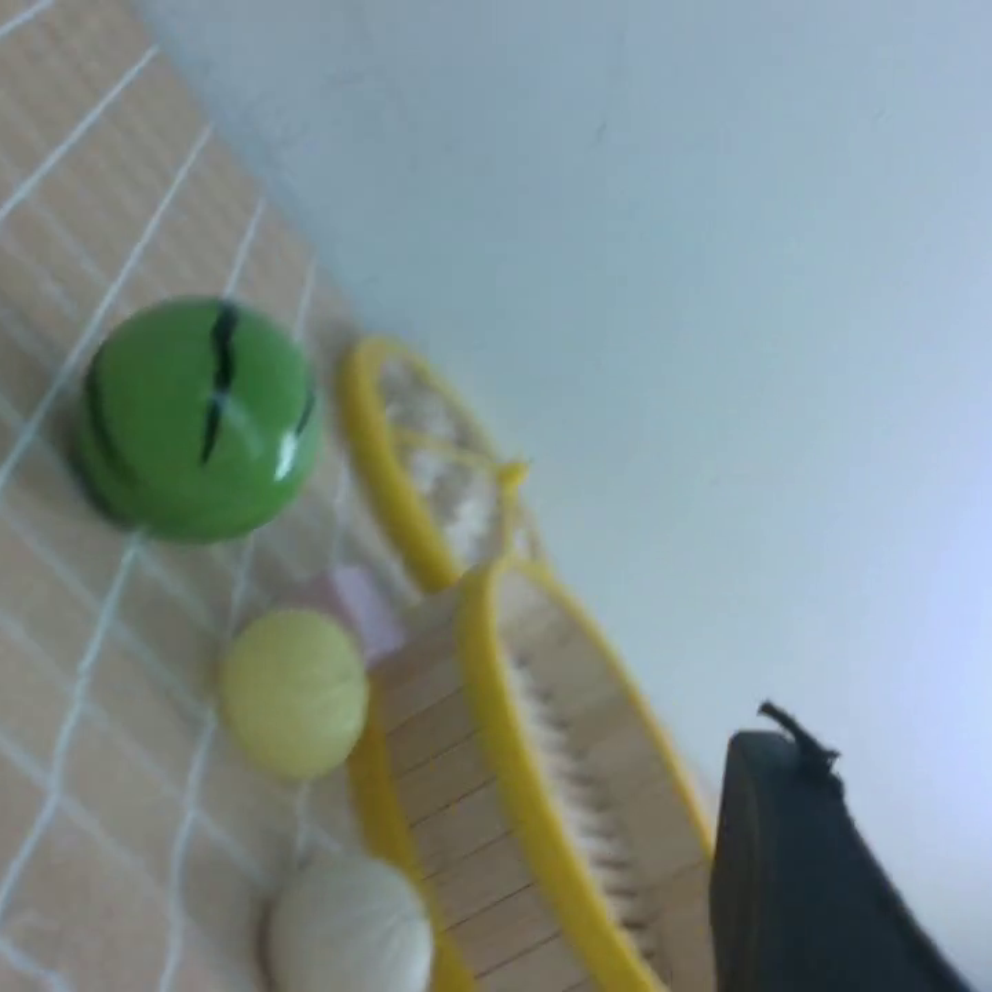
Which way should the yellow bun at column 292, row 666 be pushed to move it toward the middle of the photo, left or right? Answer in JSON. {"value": "right"}
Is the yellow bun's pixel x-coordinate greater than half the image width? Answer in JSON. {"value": "no"}
